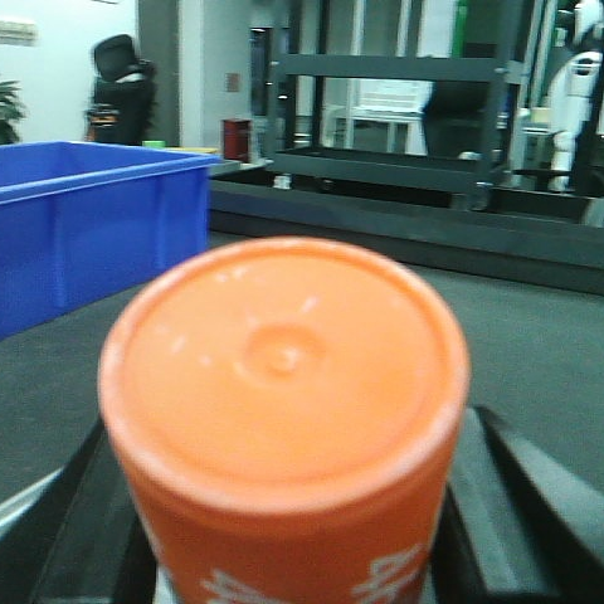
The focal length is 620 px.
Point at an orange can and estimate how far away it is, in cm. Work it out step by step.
Location: (283, 378)
Edges: (105, 420), (459, 420)
Apparent size = 459 - 105 = 354 px
Physical size ≈ 4.1 cm
Depth = focal length · physical size / apparent size = 620 · 4.1 / 354 = 7.2 cm
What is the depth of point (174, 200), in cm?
91.4
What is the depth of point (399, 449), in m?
0.068
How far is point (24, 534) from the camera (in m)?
0.080
